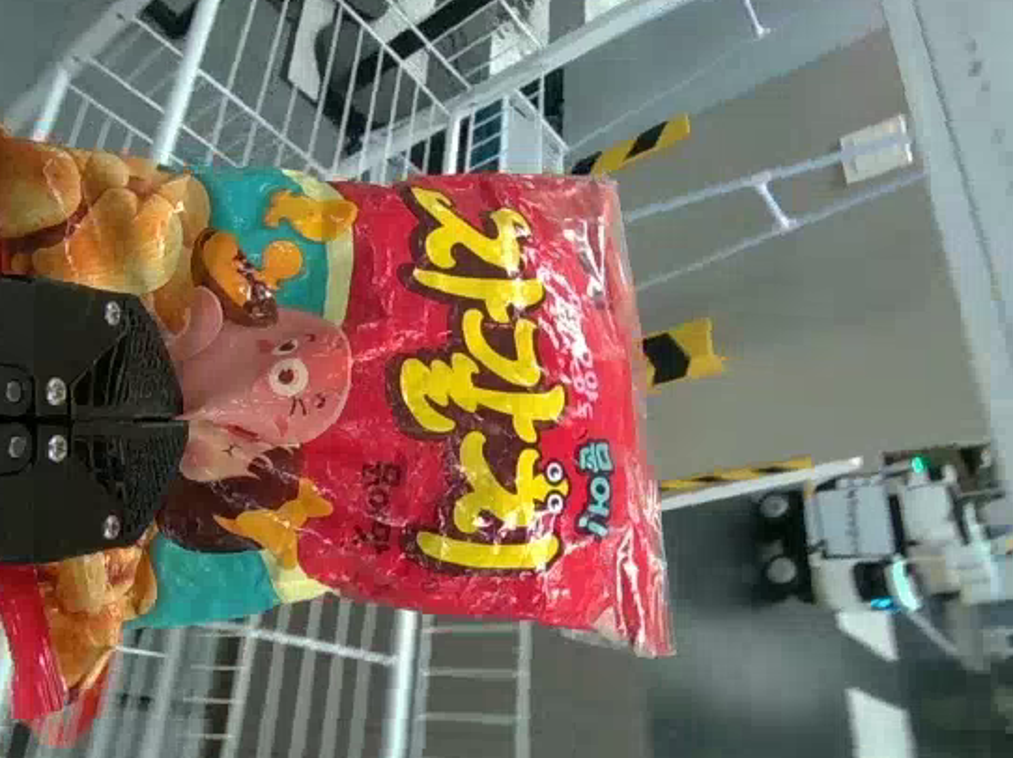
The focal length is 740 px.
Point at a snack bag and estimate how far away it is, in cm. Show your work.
Pixel: (408, 355)
Opposite edges: (288, 601), (313, 179)
Span in pixels = sqrt((313 - 288)^2 + (601 - 179)^2) = 423 px
Actual span: about 11.9 cm
Depth = focal length * actual span / span in pixels = 740 * 11.9 / 423 = 20.8 cm
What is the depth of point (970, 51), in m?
0.40
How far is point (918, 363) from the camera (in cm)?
153.3
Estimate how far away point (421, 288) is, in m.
0.20
